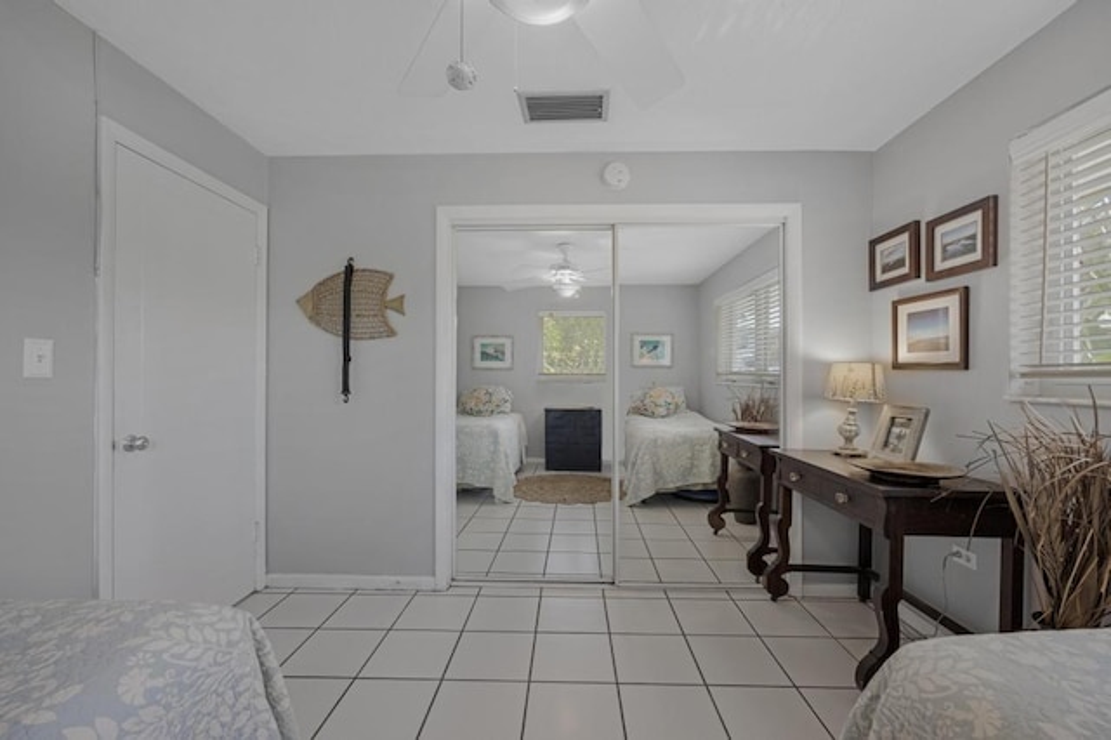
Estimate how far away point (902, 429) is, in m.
2.29
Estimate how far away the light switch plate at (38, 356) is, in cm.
154.3
